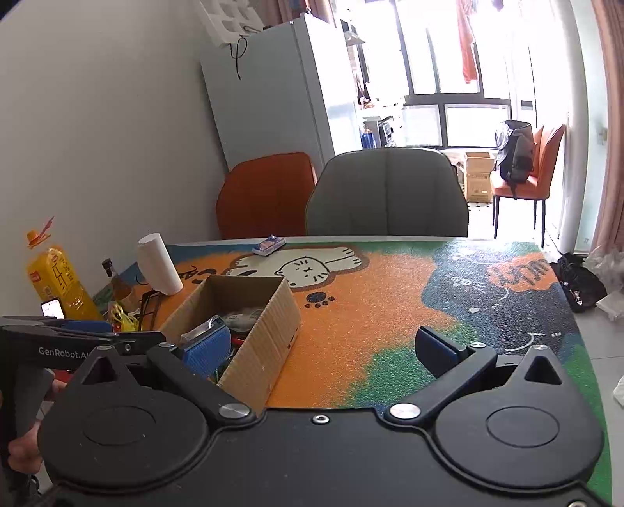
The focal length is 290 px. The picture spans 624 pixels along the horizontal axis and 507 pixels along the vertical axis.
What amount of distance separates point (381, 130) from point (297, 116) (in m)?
0.96

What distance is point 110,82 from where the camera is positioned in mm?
688

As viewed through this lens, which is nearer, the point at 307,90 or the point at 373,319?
the point at 373,319

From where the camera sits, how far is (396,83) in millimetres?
2719

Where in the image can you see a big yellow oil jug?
[59,280]

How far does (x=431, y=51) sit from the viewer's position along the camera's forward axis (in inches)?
93.28

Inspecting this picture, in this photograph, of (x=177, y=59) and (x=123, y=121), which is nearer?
(x=123, y=121)

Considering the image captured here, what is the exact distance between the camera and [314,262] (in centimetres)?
64.6

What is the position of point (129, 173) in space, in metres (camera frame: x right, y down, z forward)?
(-0.691, -0.306, 0.852)

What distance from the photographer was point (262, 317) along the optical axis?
351mm

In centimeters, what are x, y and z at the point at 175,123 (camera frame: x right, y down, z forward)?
(-60.3, -55.9, 100.7)

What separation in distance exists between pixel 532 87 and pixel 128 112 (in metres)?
2.75

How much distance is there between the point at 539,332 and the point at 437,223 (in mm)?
463

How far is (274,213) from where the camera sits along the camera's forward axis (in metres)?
1.14

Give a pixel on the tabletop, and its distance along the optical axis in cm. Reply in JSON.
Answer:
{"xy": [390, 312], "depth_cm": 46.5}

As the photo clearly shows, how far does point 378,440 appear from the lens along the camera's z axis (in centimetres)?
4.9

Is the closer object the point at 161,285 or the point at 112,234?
the point at 161,285

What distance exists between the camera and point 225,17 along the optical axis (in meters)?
0.99

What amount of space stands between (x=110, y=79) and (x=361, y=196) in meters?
1.00
